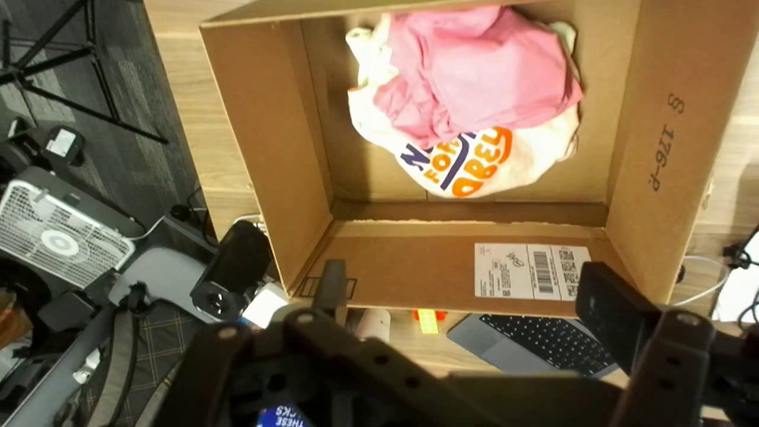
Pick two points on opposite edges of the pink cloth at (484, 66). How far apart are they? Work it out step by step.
Actual size ≈ 24.2 cm
Opposite edges: (379, 88), (563, 50)
Size in the image = sqrt((563 - 379)^2 + (88 - 50)^2) = 188 px
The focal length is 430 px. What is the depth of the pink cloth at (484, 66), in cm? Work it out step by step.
Depth = focal length * actual size / size in the image = 430 * 24.2 / 188 = 55.4 cm
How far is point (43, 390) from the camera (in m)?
1.275
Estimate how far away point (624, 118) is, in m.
0.607
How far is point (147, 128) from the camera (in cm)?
170.5
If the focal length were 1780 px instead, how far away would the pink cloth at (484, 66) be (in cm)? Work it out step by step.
Depth = focal length * actual size / size in the image = 1780 * 24.2 / 188 = 229.1 cm
